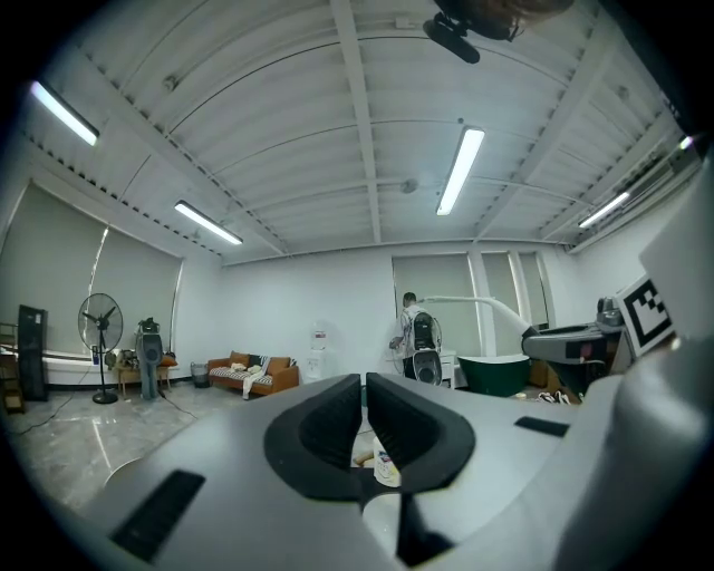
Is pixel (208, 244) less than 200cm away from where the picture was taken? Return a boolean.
false
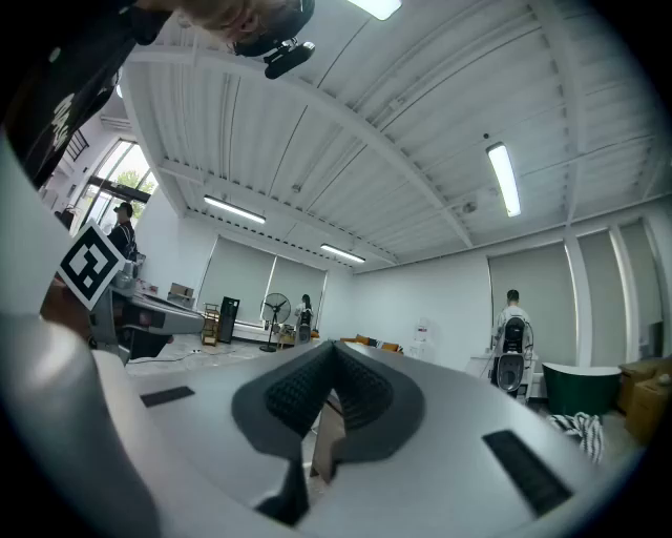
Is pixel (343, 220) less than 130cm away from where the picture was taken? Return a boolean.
false
